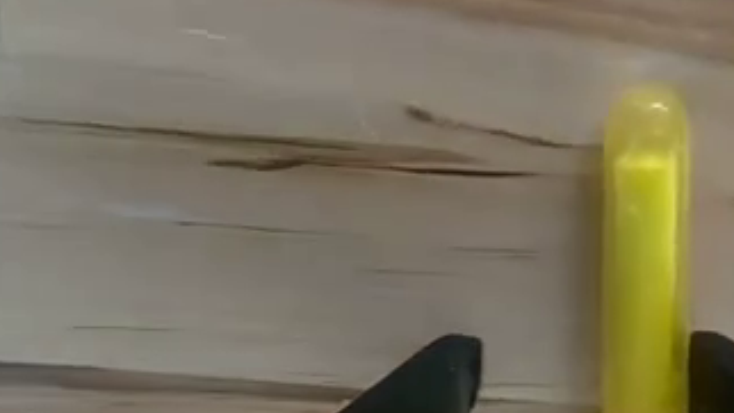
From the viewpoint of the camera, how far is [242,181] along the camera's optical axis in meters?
0.091

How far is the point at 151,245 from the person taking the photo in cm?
9.5

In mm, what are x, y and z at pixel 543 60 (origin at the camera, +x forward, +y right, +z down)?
(82, 20, -16)

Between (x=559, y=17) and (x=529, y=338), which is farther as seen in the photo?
(x=529, y=338)

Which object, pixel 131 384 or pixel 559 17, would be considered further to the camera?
pixel 131 384

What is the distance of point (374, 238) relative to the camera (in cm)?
9.3

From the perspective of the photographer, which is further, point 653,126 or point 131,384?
point 131,384

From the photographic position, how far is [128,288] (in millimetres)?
98

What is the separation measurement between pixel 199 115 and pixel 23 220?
25 mm

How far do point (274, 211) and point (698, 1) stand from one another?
0.055m

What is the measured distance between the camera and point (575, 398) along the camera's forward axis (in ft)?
0.344

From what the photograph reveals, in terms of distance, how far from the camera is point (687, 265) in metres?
0.092

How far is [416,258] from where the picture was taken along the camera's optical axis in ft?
0.311

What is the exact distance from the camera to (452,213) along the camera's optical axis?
0.299ft

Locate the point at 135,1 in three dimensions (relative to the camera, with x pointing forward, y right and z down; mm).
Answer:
(81, -23, -21)

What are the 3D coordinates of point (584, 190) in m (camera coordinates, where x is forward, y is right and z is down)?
(0.089, 0.027, -0.002)

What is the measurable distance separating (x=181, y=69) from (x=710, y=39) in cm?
5.9

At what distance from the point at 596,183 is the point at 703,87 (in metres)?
0.017

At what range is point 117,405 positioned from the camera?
10.7cm

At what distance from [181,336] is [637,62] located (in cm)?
6.7

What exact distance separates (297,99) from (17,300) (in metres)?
0.044
